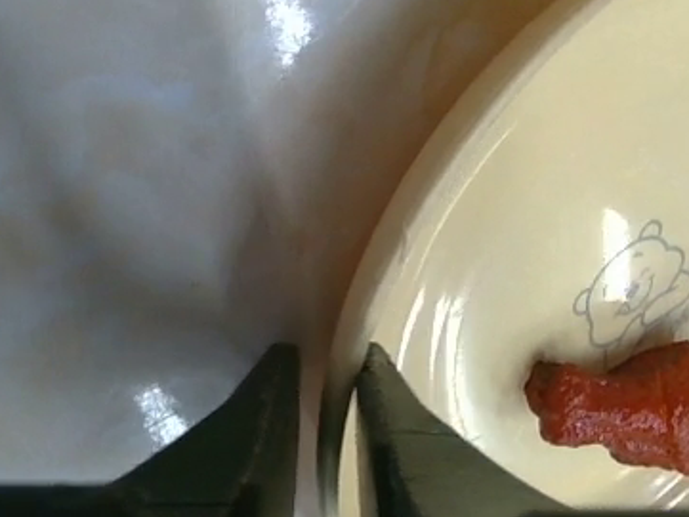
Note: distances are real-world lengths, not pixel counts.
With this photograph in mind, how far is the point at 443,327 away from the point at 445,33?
0.203 feet

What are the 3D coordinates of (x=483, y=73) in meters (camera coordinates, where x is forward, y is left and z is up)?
(0.138, -0.026, 0.034)

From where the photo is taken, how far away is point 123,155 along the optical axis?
0.379 feet

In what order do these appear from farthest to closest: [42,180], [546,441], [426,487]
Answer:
[546,441], [42,180], [426,487]

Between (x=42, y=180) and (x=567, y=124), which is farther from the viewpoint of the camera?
(x=567, y=124)

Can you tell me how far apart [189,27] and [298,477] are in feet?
0.336

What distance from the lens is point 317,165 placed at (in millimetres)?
134

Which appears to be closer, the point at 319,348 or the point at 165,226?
the point at 165,226

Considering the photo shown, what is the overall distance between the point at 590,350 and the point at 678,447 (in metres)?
0.033

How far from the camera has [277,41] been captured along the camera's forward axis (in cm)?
12.0

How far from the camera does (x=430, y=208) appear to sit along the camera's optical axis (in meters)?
0.129

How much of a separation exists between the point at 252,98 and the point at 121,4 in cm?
2.6

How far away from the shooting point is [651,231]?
0.597 feet

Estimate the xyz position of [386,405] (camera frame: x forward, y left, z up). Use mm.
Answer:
(108, -6, -21)

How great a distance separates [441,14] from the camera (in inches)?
5.24

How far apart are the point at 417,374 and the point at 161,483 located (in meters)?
0.092

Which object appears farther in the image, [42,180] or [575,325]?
[575,325]

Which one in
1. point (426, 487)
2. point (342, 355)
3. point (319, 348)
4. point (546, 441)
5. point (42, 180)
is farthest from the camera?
point (546, 441)

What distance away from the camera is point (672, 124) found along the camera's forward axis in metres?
0.168

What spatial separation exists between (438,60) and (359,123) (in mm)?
19

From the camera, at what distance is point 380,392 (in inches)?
4.51

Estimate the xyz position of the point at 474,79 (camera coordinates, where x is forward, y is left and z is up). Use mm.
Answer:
(141, -24, 34)

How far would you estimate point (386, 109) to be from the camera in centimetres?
13.6
